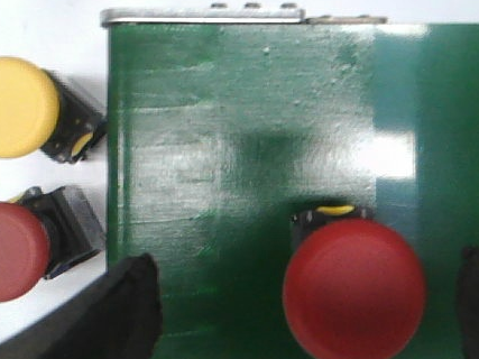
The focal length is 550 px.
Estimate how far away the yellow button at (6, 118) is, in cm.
20.9
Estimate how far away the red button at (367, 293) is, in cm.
16.7
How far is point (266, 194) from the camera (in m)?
0.22
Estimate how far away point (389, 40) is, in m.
0.22
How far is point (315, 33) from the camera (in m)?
0.22
